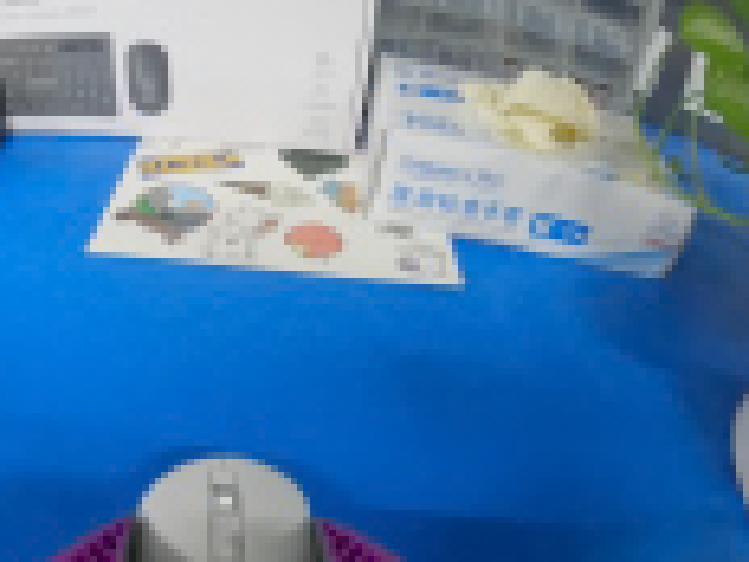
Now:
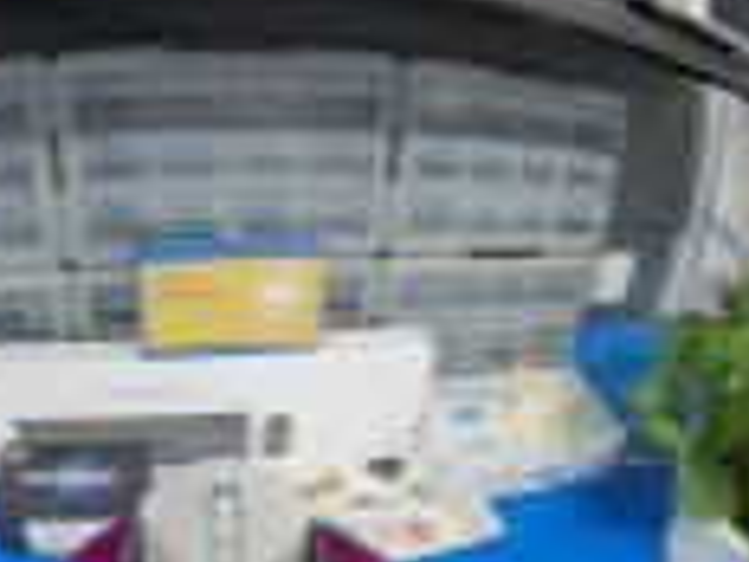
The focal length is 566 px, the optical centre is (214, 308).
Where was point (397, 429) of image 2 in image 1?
[325, 104]
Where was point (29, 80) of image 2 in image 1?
out of view
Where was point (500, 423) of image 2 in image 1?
[482, 107]
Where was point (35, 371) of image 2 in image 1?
out of view
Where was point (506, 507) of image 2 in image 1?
[478, 256]
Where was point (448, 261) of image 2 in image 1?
out of view
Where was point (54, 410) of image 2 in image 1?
out of view
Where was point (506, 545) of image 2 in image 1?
[469, 310]
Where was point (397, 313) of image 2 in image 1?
out of view
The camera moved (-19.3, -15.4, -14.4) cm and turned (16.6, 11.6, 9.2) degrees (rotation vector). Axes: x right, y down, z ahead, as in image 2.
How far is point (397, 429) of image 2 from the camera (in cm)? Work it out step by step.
In image 1: (325, 104)
Lens distortion: too large to triangulate
Depth by eye ~ 53.2 cm
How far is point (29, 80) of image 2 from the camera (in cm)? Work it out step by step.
In image 1: out of view, so can't triangulate
Depth by eye ~ 40.6 cm
